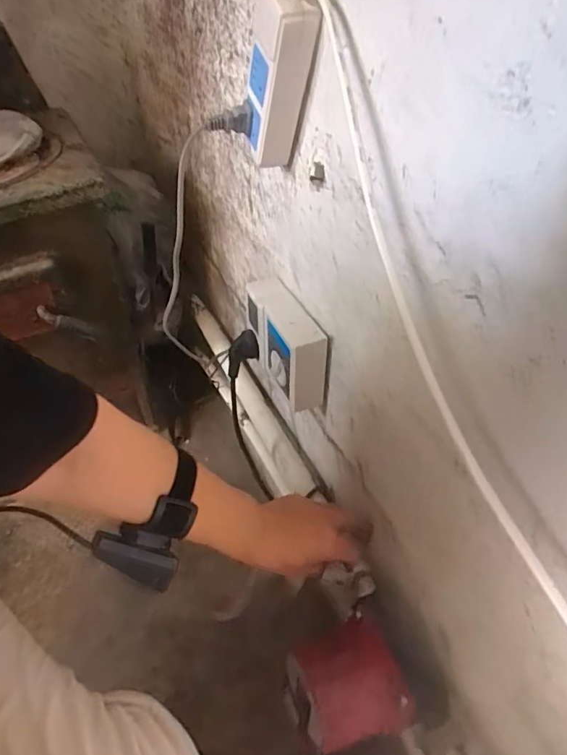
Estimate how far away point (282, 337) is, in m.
0.515
